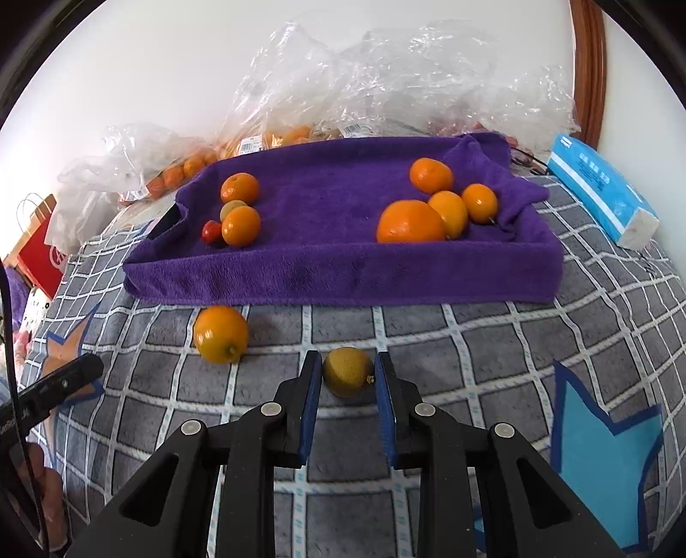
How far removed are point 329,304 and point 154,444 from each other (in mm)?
139

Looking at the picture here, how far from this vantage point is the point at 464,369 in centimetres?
12.2

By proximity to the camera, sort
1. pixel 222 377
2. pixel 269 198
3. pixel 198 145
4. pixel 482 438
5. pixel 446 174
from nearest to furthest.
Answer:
pixel 482 438, pixel 222 377, pixel 446 174, pixel 269 198, pixel 198 145

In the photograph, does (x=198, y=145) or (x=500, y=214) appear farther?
(x=198, y=145)

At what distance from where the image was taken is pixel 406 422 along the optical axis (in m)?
0.07

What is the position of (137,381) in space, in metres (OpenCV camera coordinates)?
(-0.142, 0.060, 0.128)

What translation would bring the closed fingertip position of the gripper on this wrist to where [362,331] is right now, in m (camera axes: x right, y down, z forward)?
(0.007, -0.015, 0.018)

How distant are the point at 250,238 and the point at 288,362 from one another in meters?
0.11

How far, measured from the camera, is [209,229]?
195 mm

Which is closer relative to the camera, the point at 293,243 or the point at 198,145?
the point at 293,243

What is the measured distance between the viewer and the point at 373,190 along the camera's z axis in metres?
0.24

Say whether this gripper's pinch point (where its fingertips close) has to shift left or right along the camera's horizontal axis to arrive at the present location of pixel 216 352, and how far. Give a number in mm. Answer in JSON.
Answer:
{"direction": "left", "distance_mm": 71}

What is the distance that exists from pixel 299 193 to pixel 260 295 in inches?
5.48

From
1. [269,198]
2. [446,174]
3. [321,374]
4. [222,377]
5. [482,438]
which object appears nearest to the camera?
[482,438]

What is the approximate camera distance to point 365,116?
0.937 ft

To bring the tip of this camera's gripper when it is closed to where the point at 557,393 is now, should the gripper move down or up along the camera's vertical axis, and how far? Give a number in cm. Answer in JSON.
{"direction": "down", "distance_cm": 1.8}

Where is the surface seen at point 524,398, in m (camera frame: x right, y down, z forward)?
(0.091, 0.055, 0.106)

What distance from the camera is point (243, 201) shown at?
0.774ft

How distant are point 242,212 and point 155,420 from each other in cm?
16.3

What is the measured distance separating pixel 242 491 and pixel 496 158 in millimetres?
354

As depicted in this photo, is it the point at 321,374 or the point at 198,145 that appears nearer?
the point at 321,374

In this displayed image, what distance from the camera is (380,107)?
27.4cm

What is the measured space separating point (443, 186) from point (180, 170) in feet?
1.34

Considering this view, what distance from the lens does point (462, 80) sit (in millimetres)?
211

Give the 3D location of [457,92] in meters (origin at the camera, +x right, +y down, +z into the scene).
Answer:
(0.131, -0.240, 0.229)

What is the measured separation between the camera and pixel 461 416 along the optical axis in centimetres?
10.7

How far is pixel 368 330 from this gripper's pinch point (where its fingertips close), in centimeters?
2.5
